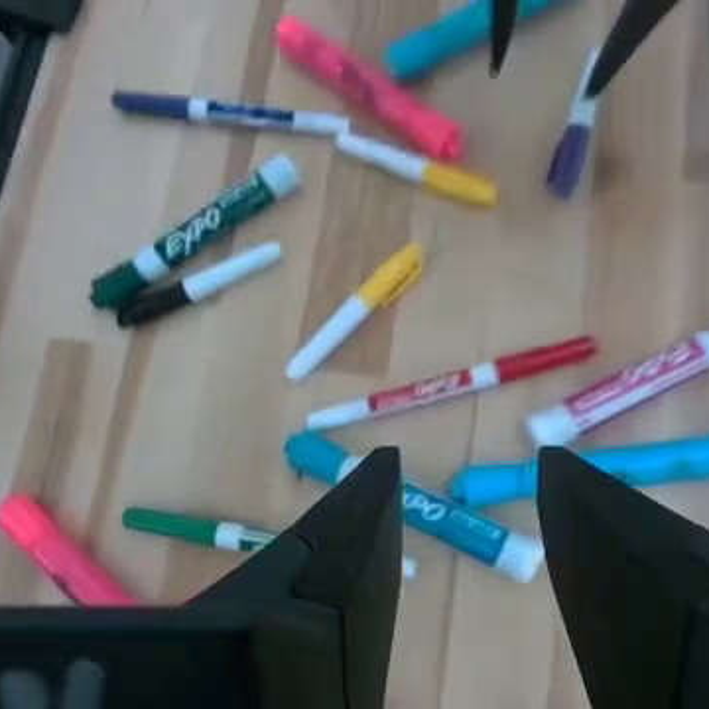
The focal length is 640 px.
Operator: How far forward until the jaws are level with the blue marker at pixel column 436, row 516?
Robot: 13 cm
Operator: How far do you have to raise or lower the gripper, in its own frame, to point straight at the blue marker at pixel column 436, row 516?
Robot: down by 10 cm
